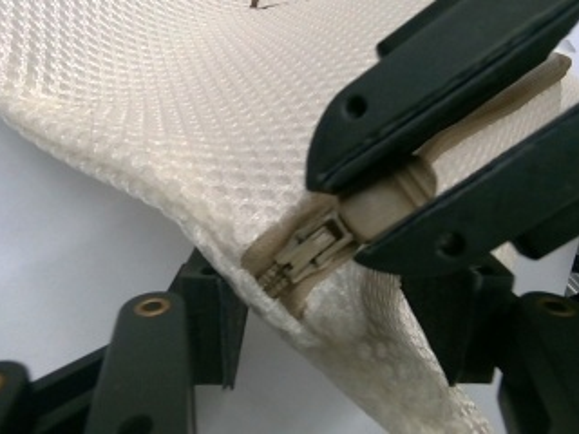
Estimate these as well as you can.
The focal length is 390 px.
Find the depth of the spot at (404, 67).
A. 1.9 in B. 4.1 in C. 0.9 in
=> A.
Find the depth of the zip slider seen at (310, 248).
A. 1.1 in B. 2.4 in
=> B.
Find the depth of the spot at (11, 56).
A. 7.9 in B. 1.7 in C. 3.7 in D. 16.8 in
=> C.
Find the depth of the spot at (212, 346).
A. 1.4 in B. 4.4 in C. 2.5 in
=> C.
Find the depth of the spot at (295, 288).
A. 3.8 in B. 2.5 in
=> B.
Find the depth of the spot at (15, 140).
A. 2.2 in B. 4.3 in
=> B.
